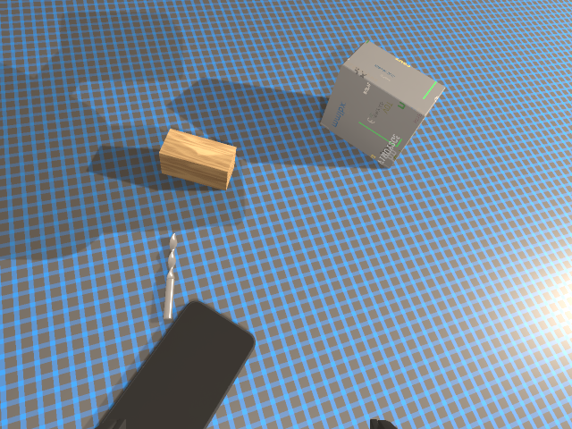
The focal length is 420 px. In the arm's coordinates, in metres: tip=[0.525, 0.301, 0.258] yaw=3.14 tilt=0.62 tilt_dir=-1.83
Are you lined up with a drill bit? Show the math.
Drill bit: pixel (170, 281)
Where the gripper would land if lowered vertically: below the image
Error right in the image ~ -0.053 m
Error up in the image ~ 0.132 m
Image right, in the arm's axes = (cos(yaw), sin(yaw)) = (cos(3.14), sin(3.14)) = (-1.000, 0.002)
Image up, in the arm's axes = (-sin(yaw), cos(yaw)) = (-0.002, -1.000)
Move = error right * image right + error up * image up = -0.053 * (-1.000, 0.002) + 0.132 * (-0.002, -1.000) = (0.053, -0.132) m
Goal = tip + move = (0.525, 0.301) + (0.053, -0.132) = (0.578, 0.169) m
Length of the move = sqrt(0.053**2 + (-0.132)**2) = 0.142 m
Lined up (within 0.02 m)? 0.142 >= 0.02, so no
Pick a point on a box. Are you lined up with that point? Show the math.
Box: pixel (379, 103)
Where the gripper would land if lowered vertically: below the image
Error right in the image ~ 0.149 m
Error up in the image ~ 0.321 m
Image right, in the arm's axes = (cos(yaw), sin(yaw)) = (cos(3.14), sin(3.14)) = (-1.000, 0.002)
Image up, in the arm's axes = (-sin(yaw), cos(yaw)) = (-0.002, -1.000)
Move = error right * image right + error up * image up = 0.149 * (-1.000, 0.002) + 0.321 * (-0.002, -1.000) = (-0.150, -0.321) m
Goal = tip + move = (0.525, 0.301) + (-0.150, -0.321) = (0.375, -0.020) m
Length of the move = sqrt((-0.150)**2 + (-0.321)**2) = 0.354 m
Lined up (within 0.02 m)? 0.354 >= 0.02, so no
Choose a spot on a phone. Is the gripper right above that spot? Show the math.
Phone: pixel (186, 373)
Where the gripper would land if lowered vertically: below the image
Error right in the image ~ -0.029 m
Error up in the image ~ 0.050 m
Image right, in the arm's axes = (cos(yaw), sin(yaw)) = (cos(3.14), sin(3.14)) = (-1.000, 0.002)
Image up, in the arm's axes = (-sin(yaw), cos(yaw)) = (-0.002, -1.000)
Move = error right * image right + error up * image up = -0.029 * (-1.000, 0.002) + 0.050 * (-0.002, -1.000) = (0.029, -0.050) m
Goal = tip + move = (0.525, 0.301) + (0.029, -0.050) = (0.554, 0.251) m
Length of the move = sqrt(0.029**2 + (-0.050)**2) = 0.058 m
Lined up (within 0.02 m)? 0.058 >= 0.02, so no
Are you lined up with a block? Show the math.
Block: pixel (197, 159)
Where the gripper would land if lowered vertically: below the image
Error right in the image ~ -0.039 m
Error up in the image ~ 0.253 m
Image right, in the arm's axes = (cos(yaw), sin(yaw)) = (cos(3.14), sin(3.14)) = (-1.000, 0.002)
Image up, in the arm's axes = (-sin(yaw), cos(yaw)) = (-0.002, -1.000)
Move = error right * image right + error up * image up = -0.039 * (-1.000, 0.002) + 0.253 * (-0.002, -1.000) = (0.038, -0.253) m
Goal = tip + move = (0.525, 0.301) + (0.038, -0.253) = (0.563, 0.048) m
Length of the move = sqrt(0.038**2 + (-0.253)**2) = 0.256 m
Lined up (within 0.02 m)? 0.256 >= 0.02, so no
